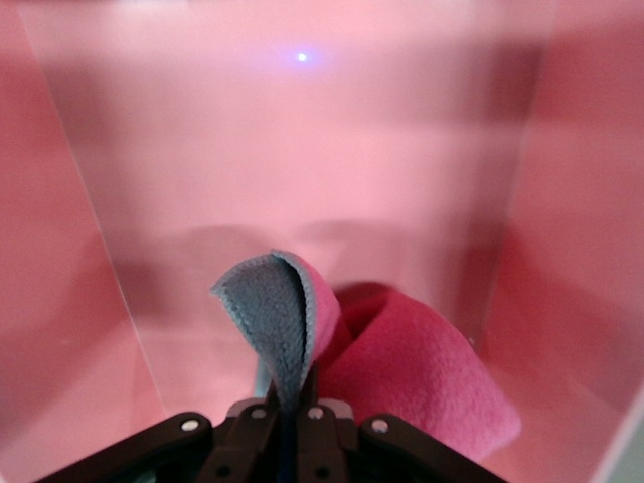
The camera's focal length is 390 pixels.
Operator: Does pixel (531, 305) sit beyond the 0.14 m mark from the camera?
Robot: Yes.
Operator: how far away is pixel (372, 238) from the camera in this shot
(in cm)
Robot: About 21.1 cm.
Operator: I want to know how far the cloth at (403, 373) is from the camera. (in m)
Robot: About 0.154 m.
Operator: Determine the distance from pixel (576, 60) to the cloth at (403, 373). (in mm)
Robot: About 140 mm.
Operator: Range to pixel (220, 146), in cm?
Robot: About 18.5 cm.
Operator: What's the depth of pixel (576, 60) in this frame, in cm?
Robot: About 15.1 cm.
